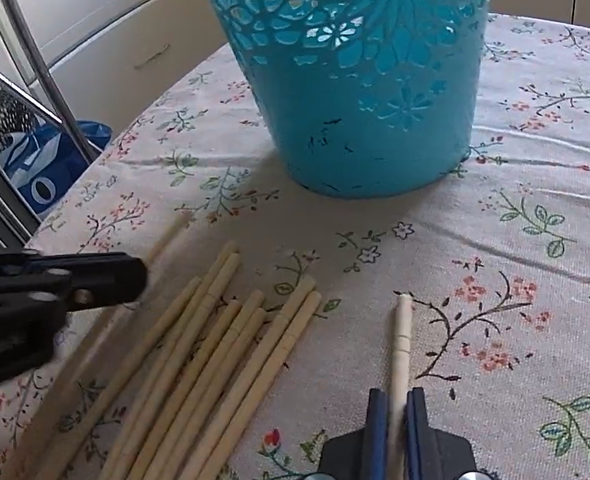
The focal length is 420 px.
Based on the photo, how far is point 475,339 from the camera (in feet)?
0.42

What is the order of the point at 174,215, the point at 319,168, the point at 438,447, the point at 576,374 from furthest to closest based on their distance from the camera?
1. the point at 174,215
2. the point at 319,168
3. the point at 576,374
4. the point at 438,447

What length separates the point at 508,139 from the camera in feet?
0.64

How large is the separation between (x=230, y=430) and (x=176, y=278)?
0.08 meters

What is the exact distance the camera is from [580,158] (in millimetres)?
173

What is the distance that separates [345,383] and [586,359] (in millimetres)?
82

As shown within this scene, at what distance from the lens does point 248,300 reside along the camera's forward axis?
0.541 feet

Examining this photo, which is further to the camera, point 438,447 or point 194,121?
point 194,121

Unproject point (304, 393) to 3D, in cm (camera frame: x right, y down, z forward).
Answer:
(0.2, 5.1, 13.5)

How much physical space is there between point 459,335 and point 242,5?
139 millimetres

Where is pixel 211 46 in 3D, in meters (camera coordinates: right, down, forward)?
(-0.330, -0.693, 1.396)

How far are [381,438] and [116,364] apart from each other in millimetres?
126

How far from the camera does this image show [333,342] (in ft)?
0.47

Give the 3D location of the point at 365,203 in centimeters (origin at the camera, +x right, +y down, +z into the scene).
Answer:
(3.2, -1.7, 18.9)

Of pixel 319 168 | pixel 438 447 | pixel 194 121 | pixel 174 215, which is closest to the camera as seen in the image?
pixel 438 447

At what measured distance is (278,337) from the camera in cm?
15.1

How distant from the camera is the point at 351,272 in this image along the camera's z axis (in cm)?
16.4

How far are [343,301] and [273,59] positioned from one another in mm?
95

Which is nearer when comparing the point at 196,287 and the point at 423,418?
the point at 423,418

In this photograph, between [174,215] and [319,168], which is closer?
[319,168]

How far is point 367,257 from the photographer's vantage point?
16.7 centimetres

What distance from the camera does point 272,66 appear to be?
15.1 centimetres
